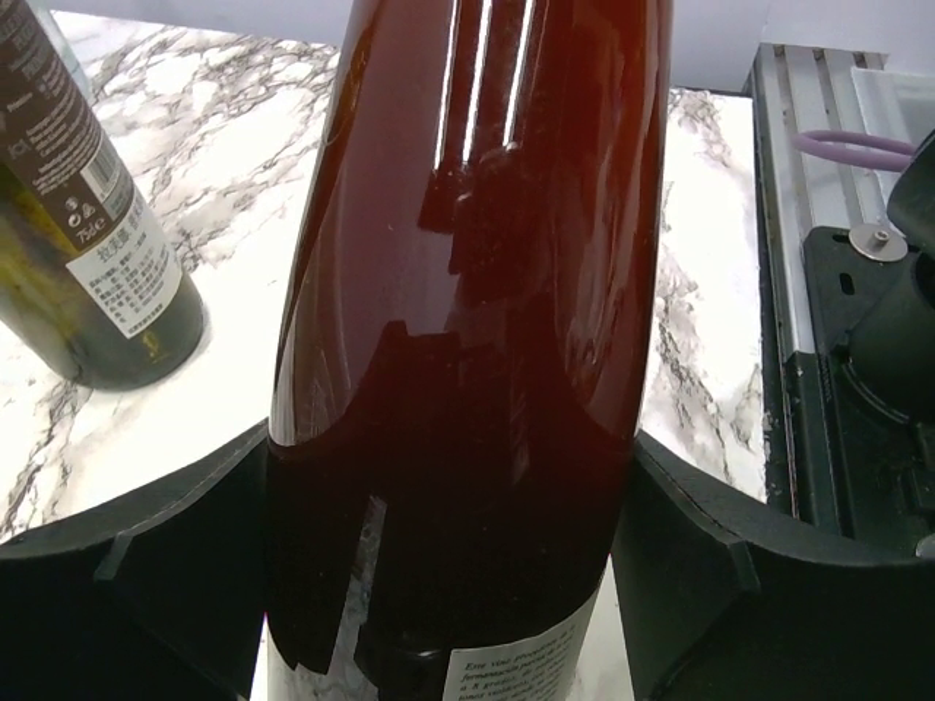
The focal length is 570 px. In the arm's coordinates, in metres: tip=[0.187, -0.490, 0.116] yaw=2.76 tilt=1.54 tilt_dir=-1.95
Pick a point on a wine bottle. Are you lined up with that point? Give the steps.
Wine bottle: pixel (468, 292)
Where the gripper would land if lowered straight down: (446, 430)
Gap right in the picture ≈ 0.007 m
Gap up in the picture ≈ -0.019 m (measured parallel to the ground, though from here the point appears above the landing spot)
Picture right, in the arm's axes = (cos(yaw), sin(yaw)) = (cos(2.76), sin(2.76)) = (-0.928, 0.372)
Picture up, in the arm's axes = (-sin(yaw), cos(yaw)) = (-0.372, -0.928)
Move = gap right * picture right + gap up * picture up = 0.007 * (-0.928, 0.372) + (-0.019) * (-0.372, -0.928) = (0.001, 0.020) m
Goal = tip + move = (0.187, -0.490) + (0.001, 0.020) = (0.188, -0.470) m
Length of the move = sqrt(0.001^2 + 0.020^2) = 0.02002 m
Lined up (within 0.02 m)? 0.02002 >= 0.02, so no
